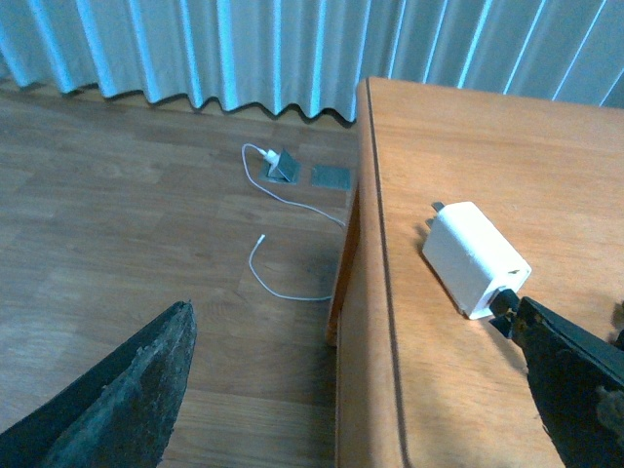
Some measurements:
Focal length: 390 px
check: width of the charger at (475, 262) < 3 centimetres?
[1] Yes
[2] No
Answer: 2
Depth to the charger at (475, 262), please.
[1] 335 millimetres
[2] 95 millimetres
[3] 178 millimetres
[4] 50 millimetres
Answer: 3
